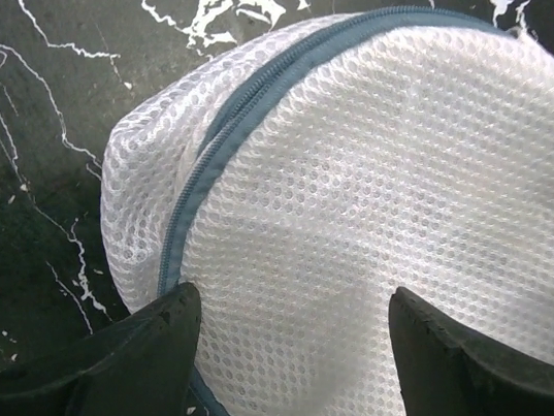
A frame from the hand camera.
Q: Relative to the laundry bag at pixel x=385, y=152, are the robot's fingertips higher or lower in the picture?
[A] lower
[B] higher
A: [A]
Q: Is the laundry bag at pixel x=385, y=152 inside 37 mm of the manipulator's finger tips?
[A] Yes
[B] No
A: [B]
